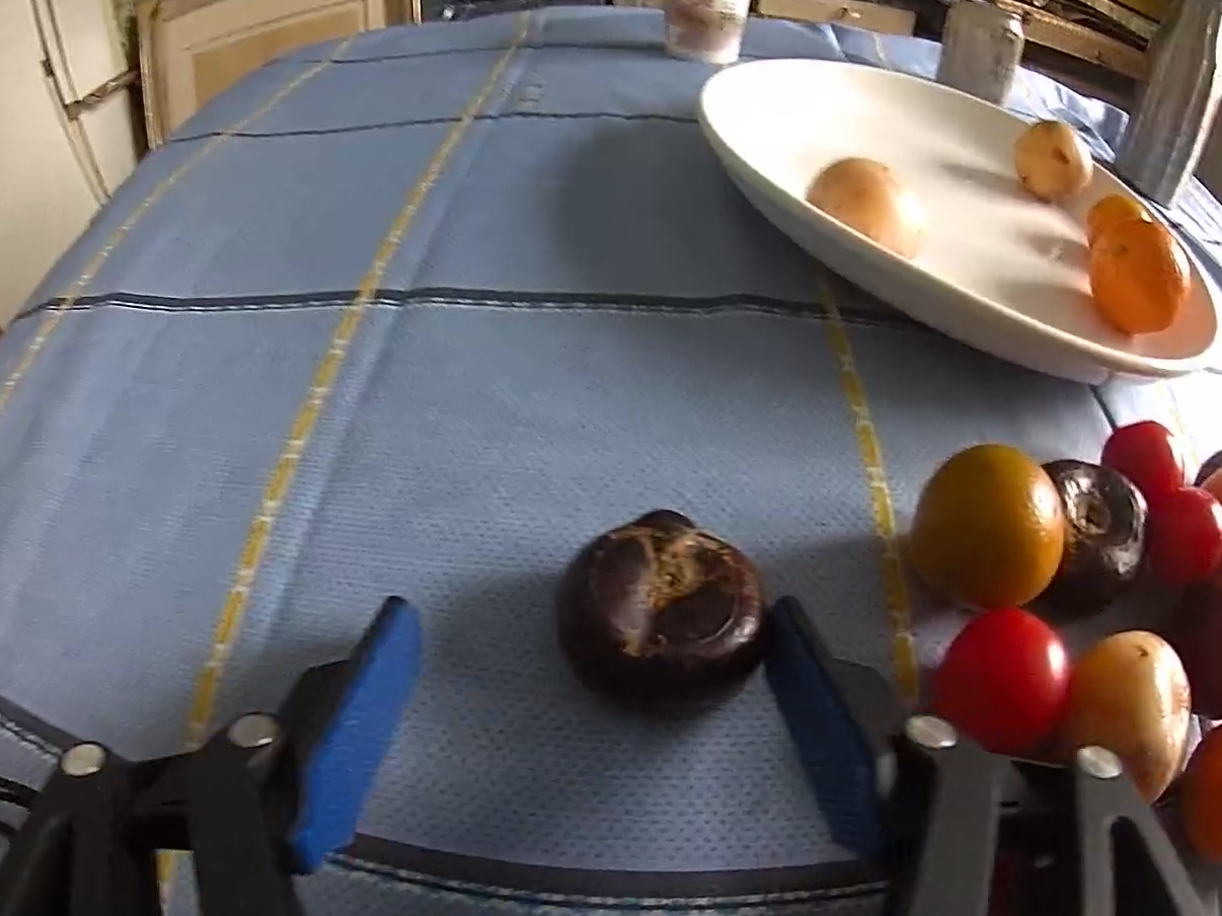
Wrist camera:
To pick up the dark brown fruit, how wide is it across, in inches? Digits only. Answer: 1.5
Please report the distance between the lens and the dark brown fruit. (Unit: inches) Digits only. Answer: 4.3
